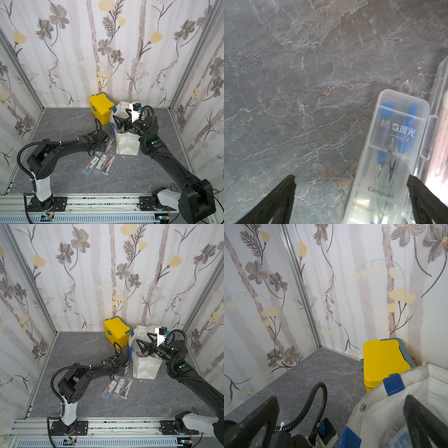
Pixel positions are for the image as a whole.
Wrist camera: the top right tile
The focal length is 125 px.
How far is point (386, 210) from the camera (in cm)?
11.4
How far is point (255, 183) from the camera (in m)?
0.123
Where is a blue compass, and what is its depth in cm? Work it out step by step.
Location: (388, 155)
Endpoints: (361, 155), (414, 170)
Size in the image = √((414 − 361)² + (170 − 155)²) = 55 px
True size ≈ 4.9 cm
Depth = focal length × true size ÷ size in the image = 125 × 4.9 ÷ 55 = 11.1 cm
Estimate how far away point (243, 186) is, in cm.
12.4
